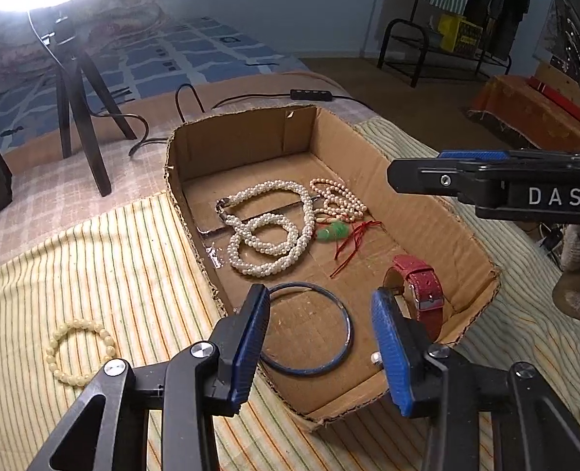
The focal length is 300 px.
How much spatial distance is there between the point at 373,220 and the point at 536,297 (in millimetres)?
203

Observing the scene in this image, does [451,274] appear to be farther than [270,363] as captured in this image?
Yes

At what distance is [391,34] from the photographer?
1626mm

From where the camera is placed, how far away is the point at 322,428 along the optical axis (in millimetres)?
162

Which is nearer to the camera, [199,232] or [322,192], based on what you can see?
[199,232]

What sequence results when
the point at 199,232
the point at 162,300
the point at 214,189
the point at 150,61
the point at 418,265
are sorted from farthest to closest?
1. the point at 150,61
2. the point at 214,189
3. the point at 199,232
4. the point at 162,300
5. the point at 418,265

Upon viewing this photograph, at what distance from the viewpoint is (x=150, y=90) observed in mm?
493

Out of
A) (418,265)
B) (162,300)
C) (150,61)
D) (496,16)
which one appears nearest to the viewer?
(418,265)

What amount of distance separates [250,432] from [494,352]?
199mm

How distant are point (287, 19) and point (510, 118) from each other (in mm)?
1372

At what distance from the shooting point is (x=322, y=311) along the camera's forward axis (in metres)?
0.211

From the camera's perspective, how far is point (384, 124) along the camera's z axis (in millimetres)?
406

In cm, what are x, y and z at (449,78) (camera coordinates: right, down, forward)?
(119.3, -118.9, 181.3)

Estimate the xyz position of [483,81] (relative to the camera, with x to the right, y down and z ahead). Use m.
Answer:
(1.738, -1.386, 2.035)

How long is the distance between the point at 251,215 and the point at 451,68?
8.774 feet

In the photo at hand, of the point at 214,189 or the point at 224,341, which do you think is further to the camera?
the point at 214,189

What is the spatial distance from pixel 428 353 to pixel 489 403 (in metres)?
0.025

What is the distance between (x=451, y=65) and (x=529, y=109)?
134.6 centimetres

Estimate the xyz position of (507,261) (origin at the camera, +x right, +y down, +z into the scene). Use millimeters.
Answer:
(234, 32, 262)

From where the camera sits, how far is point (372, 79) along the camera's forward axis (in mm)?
1531

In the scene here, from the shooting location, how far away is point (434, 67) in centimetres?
191.1

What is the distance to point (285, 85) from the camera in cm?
49.9

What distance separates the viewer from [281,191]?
0.948 feet
